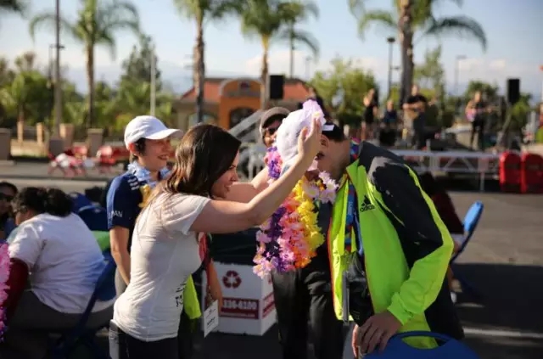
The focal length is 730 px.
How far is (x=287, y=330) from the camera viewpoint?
3809 millimetres

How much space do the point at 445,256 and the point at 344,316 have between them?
0.46 m

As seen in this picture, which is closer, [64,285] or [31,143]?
[64,285]

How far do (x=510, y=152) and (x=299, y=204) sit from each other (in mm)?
17566

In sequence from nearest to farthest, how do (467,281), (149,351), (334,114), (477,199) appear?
(149,351)
(467,281)
(477,199)
(334,114)

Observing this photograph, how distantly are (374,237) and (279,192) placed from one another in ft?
1.16

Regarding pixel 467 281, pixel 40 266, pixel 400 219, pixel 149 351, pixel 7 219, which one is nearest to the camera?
pixel 400 219

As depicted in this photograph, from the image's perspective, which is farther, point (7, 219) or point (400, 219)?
point (7, 219)

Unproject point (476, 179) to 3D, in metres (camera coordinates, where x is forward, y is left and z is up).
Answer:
(21.45, -6.05, 0.00)

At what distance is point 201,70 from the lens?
32.0m

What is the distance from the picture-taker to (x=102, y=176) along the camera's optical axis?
2298cm

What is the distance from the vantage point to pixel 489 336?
5.98m

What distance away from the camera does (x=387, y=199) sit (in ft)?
7.66

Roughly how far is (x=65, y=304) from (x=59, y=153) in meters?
26.3

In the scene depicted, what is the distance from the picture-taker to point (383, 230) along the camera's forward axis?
2.38m

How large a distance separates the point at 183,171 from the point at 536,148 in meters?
29.7

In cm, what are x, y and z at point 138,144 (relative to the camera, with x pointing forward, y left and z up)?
(404, 74, 19)

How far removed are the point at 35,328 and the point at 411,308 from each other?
275cm

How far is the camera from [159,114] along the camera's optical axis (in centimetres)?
5200

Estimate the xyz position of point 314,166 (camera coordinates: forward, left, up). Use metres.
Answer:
(2.98, -0.18, 0.05)

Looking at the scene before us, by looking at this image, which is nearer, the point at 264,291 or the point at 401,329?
the point at 401,329

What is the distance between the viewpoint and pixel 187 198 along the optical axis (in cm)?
259

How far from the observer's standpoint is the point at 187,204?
8.43 ft
